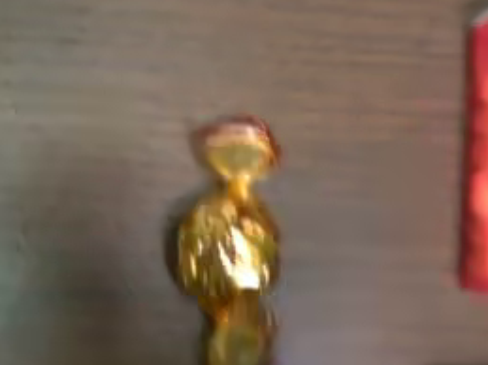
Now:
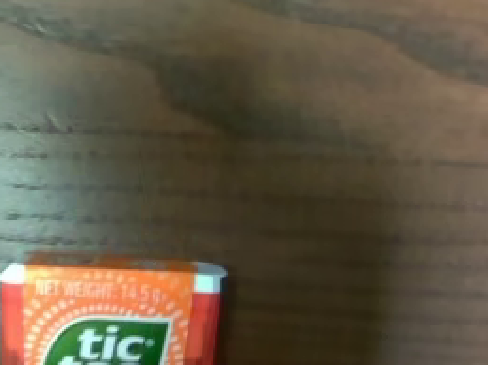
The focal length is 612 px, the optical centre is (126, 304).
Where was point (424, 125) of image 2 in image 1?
out of view
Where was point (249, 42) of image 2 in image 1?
out of view
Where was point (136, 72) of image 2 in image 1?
out of view
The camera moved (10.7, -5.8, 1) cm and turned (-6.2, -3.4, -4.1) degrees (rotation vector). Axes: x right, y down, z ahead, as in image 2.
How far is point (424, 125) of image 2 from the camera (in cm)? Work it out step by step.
In image 1: out of view, so can't triangulate
Estimated depth ≈ 11.8 cm
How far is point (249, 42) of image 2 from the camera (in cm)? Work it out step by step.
In image 1: out of view, so can't triangulate
Estimated depth ≈ 11.3 cm
